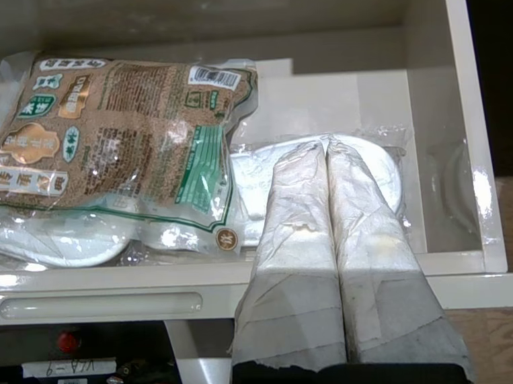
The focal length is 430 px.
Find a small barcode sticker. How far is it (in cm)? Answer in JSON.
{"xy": [202, 75], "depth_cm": 47.1}
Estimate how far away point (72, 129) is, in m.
0.450
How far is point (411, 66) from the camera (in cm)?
48.2
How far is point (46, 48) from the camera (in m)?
0.527
